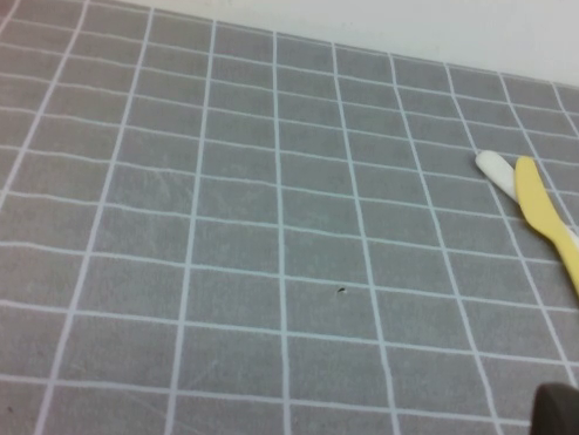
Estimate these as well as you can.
What's nearer the camera in this picture, the yellow knife @ (573, 258) or point (86, 12)?
Answer:
The yellow knife @ (573, 258)
which one is more distant point (138, 391) or point (381, 304)
Answer:
Point (381, 304)
Tell me how far into the scene point (407, 413) sits, measured from the camera. Give it in centimetres. A rough figure will do.
Answer:
~33 cm
does point (128, 401) exceed 13 cm in distance from the camera
Reply YES or NO.
Answer:
YES
In this image, which is closer: point (551, 191) or point (168, 338)?
Answer:
Point (168, 338)
How far from point (381, 304) is the yellow knife @ (573, 258) in centimetres? A rough figure will do.
Answer:
~14 cm
